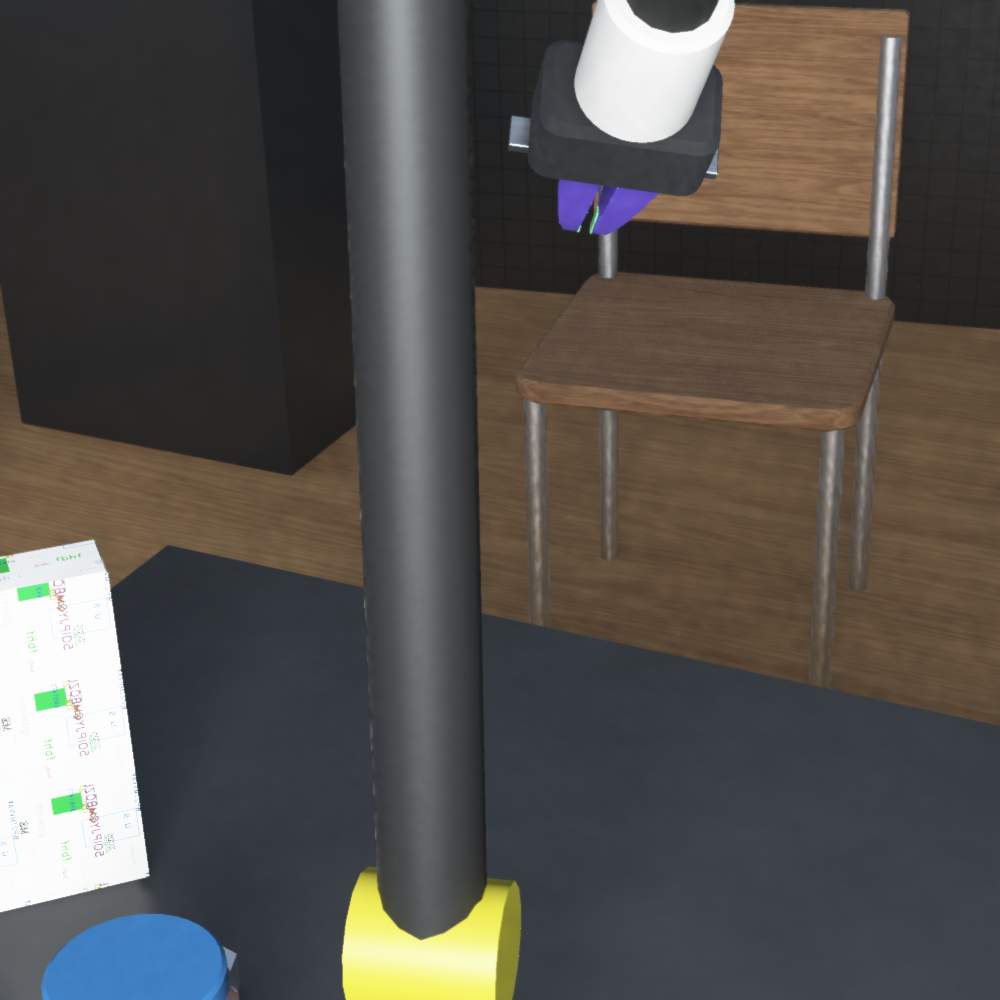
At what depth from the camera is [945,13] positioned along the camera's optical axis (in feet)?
11.61

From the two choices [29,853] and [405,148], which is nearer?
[405,148]

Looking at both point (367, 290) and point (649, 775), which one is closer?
point (367, 290)

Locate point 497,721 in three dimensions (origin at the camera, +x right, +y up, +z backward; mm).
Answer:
(-2, -136, -1191)

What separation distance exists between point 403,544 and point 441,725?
7.0 centimetres

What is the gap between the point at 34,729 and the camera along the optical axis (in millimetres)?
1001

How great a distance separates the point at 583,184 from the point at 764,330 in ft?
5.54

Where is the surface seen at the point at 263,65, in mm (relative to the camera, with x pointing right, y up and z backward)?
(-362, 665, -2981)

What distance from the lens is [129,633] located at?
1.30 m

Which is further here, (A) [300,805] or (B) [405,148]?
(A) [300,805]

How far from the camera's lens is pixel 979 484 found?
10.443ft

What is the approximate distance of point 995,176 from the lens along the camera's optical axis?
3.64 metres

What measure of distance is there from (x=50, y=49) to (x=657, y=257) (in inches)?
52.23

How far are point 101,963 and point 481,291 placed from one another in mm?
3275

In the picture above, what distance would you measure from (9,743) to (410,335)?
0.47m

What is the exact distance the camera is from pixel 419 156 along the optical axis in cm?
59.9

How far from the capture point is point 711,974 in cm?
98.0

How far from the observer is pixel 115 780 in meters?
1.03

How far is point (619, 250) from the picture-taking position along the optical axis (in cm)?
393.3

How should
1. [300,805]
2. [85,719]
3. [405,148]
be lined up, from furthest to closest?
1. [300,805]
2. [85,719]
3. [405,148]

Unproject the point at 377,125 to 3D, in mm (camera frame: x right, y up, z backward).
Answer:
(-38, 115, -597)

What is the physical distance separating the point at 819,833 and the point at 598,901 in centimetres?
13.7

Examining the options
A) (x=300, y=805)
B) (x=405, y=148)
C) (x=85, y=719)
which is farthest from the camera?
(x=300, y=805)
